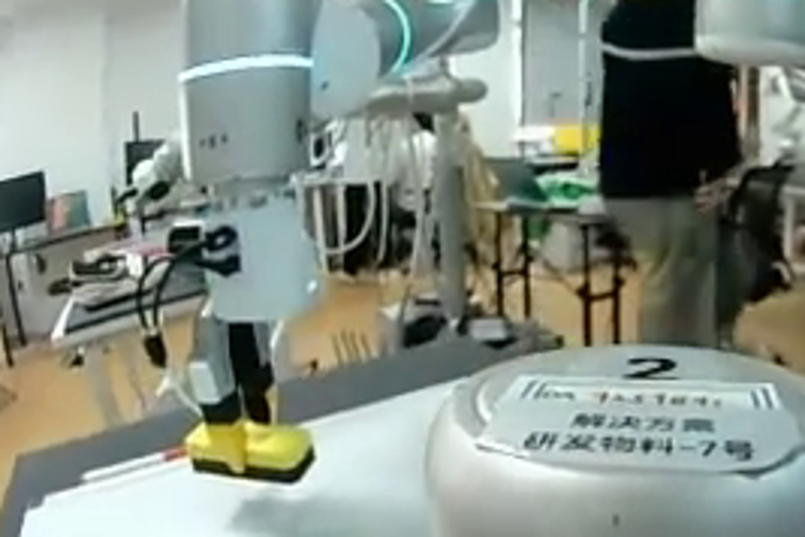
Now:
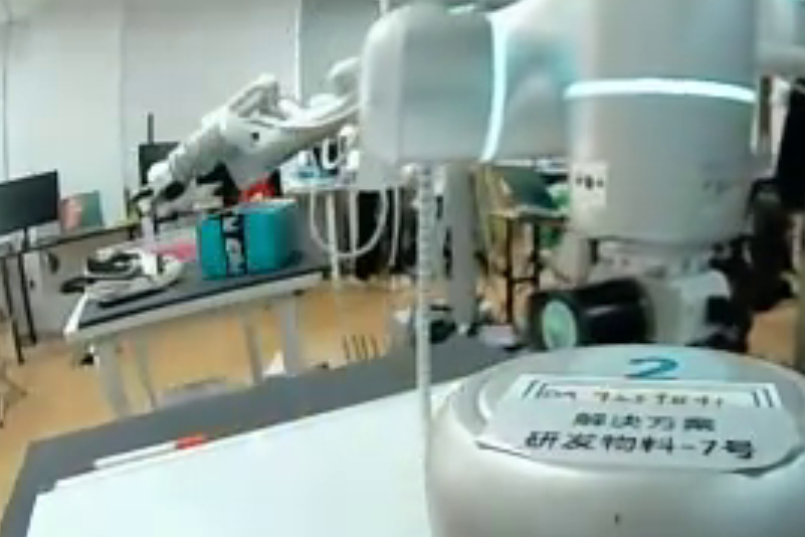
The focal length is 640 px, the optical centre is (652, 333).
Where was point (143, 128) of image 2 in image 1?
[128, 126]
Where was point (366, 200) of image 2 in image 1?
[353, 194]
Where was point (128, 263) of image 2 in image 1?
[114, 265]
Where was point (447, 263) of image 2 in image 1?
[436, 257]
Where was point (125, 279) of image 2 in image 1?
[111, 281]
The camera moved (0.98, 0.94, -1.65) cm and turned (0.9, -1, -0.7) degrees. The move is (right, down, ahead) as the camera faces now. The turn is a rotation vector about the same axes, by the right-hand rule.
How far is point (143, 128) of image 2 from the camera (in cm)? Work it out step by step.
Same point in image 1: (128, 126)
Lens distortion: too large to triangulate
Depth by eye ≈ 336.9 cm
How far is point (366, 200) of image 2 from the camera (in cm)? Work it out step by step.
Same point in image 1: (353, 194)
Lens distortion: too large to triangulate
Depth by eye ≈ 426.3 cm
